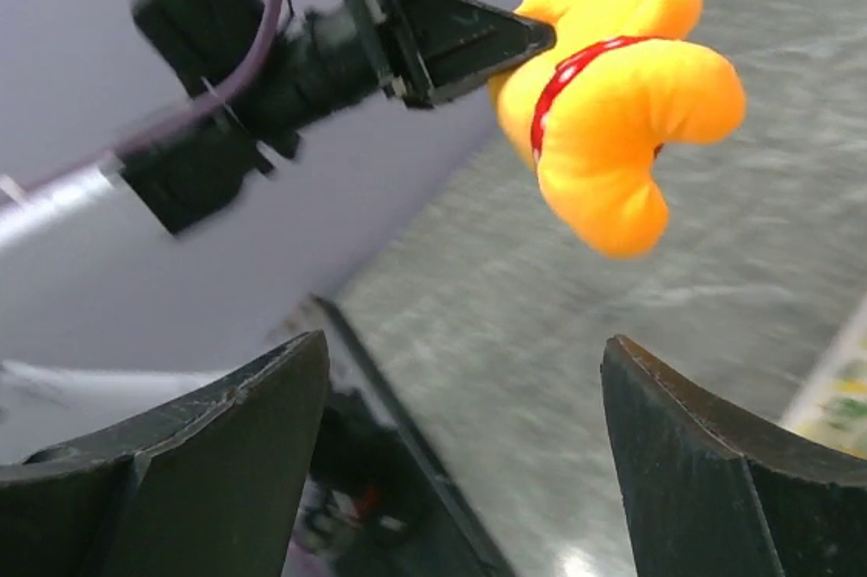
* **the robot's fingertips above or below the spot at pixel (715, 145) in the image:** below
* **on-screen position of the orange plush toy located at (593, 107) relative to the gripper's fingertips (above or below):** above
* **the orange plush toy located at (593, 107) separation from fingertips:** 5.7 inches
